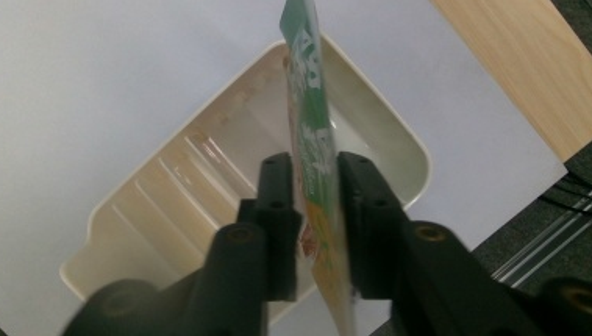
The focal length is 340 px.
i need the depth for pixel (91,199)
30.7 cm
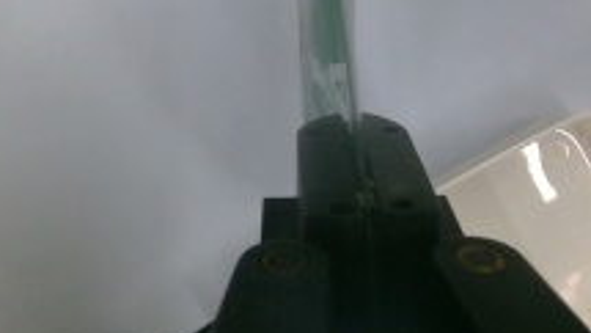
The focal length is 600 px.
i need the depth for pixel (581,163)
33.4 cm
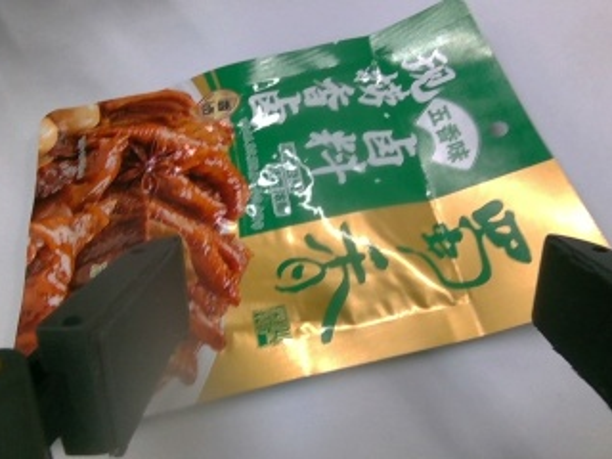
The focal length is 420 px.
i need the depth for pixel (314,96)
19.9 cm
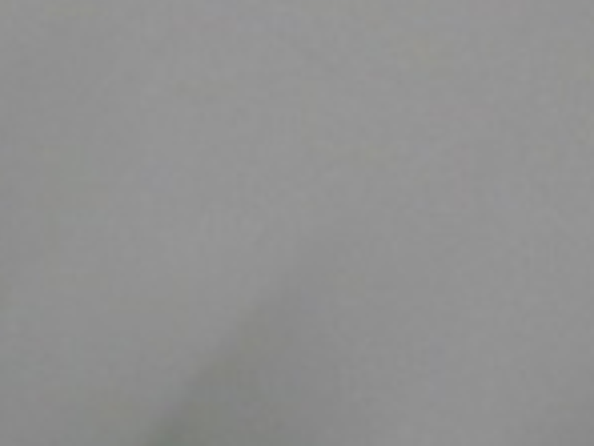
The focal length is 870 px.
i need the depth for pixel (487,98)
21.7 cm
